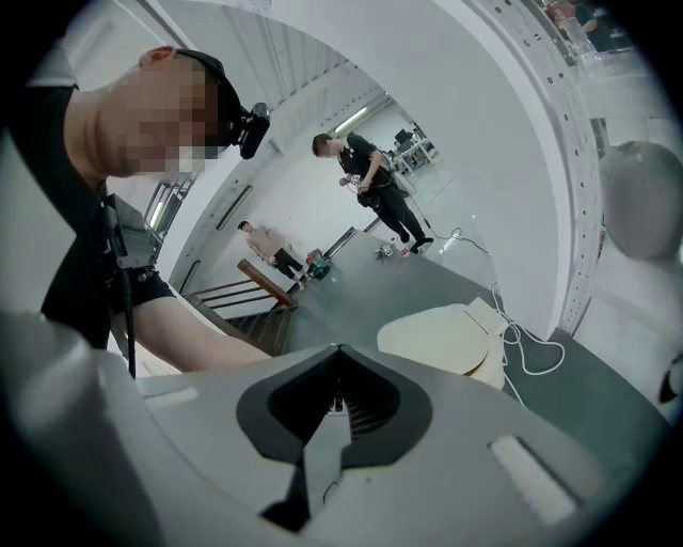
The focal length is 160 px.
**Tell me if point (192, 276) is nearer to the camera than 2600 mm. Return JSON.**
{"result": false}

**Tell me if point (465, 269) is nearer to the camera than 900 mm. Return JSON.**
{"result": false}

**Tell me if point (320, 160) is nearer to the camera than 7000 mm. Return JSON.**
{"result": true}

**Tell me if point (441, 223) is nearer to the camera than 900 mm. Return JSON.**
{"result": false}

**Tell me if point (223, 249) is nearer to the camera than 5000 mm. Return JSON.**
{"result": true}

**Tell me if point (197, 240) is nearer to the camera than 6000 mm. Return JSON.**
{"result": true}

